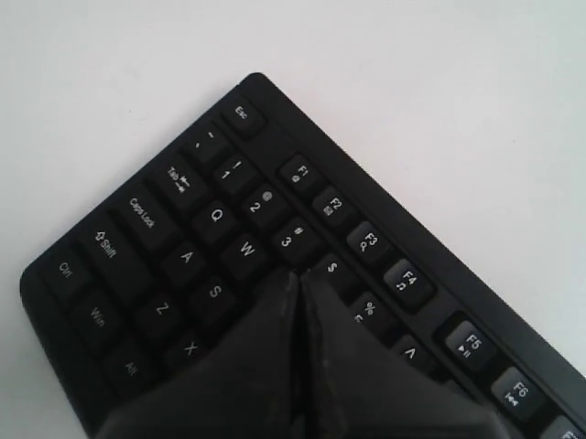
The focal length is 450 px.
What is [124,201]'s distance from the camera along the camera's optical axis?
0.19 metres

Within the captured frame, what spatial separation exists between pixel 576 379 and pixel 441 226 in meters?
0.07

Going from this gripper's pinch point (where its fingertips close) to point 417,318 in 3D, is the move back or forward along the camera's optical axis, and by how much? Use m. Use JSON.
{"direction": "forward", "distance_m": 0.037}

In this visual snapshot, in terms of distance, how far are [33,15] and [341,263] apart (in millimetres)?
221

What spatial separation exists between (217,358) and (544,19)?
220 millimetres

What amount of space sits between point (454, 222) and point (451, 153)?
0.03m

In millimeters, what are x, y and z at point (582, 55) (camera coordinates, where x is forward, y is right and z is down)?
(205, 131, -66)

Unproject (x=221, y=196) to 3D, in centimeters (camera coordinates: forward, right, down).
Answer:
(18.2, -2.9, -0.2)

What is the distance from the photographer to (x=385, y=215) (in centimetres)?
17.1

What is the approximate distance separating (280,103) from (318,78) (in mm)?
34

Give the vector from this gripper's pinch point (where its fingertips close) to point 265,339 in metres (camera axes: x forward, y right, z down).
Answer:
(-0.040, -0.006, -0.009)

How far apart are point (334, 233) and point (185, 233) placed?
0.06m

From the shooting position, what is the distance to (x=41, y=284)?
187 millimetres

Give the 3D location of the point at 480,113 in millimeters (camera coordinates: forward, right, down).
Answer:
(201, 83, -39)

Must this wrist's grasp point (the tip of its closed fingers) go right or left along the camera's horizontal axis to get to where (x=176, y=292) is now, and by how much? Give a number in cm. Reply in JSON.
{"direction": "left", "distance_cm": 4.6}

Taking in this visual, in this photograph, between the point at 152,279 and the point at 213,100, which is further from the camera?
the point at 213,100

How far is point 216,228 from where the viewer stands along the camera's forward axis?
0.584 ft

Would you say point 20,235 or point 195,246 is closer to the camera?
point 195,246

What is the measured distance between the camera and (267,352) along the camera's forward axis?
0.07 metres

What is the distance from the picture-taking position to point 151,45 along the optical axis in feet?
0.77

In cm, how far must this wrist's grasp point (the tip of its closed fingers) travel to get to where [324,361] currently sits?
4.9

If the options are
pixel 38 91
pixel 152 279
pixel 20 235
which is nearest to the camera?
pixel 152 279

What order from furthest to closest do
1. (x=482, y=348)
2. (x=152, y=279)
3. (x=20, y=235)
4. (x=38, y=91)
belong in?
(x=38, y=91)
(x=20, y=235)
(x=152, y=279)
(x=482, y=348)

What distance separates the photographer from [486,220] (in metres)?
0.19

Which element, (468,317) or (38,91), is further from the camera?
(38,91)

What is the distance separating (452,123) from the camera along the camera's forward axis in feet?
0.66

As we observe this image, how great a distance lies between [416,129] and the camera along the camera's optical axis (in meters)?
0.20
